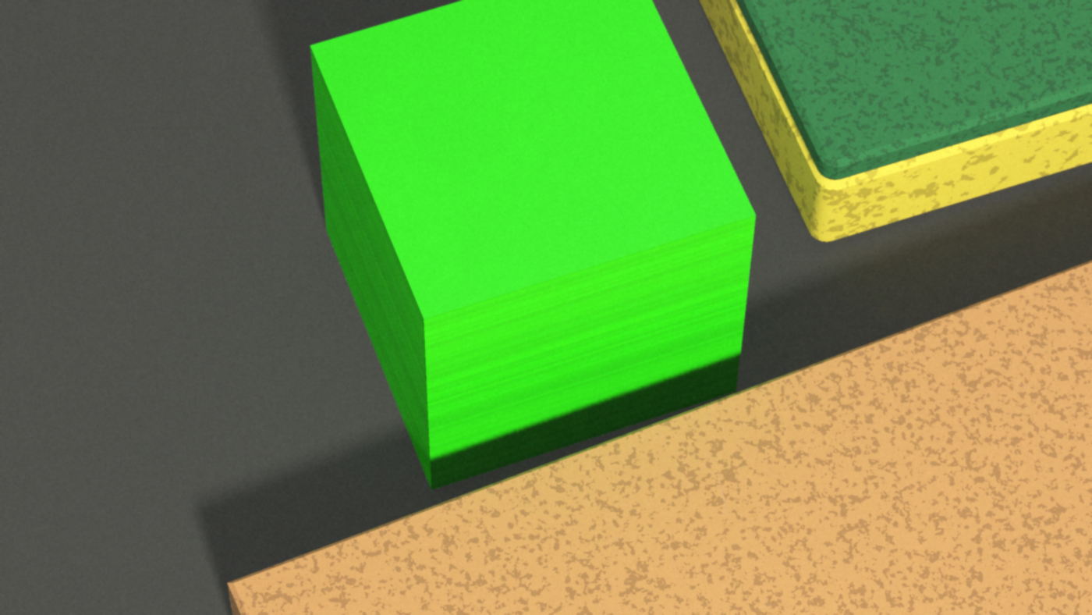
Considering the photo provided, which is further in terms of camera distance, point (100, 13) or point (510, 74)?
point (100, 13)

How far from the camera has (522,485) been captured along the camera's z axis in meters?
0.55

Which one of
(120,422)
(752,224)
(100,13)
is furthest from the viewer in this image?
(100,13)

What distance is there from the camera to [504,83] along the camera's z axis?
1.812 feet

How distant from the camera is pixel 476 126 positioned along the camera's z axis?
548mm

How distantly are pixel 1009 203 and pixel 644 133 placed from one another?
0.297ft

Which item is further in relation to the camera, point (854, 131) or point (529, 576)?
point (854, 131)

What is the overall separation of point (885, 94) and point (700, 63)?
4.7cm

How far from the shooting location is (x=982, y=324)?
567mm

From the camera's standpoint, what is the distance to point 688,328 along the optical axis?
0.56 metres

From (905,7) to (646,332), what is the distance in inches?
3.27

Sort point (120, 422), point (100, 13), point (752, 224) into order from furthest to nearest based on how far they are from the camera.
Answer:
point (100, 13) > point (120, 422) > point (752, 224)

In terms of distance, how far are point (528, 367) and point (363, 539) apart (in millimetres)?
39

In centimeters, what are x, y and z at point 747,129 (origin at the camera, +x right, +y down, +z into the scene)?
(3.6, -3.2, 61.5)

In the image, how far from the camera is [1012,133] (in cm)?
59.3

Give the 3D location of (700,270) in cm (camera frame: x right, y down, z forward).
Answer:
(2.5, -0.6, 54.7)

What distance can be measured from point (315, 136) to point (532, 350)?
85mm

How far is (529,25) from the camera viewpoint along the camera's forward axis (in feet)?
1.83

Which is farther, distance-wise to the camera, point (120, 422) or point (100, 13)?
point (100, 13)

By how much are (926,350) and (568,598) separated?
0.07 m

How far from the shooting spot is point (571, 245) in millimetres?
536

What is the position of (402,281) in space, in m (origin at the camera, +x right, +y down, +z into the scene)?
(-0.023, -0.004, 0.538)

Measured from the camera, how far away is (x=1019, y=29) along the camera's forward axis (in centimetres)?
59.5
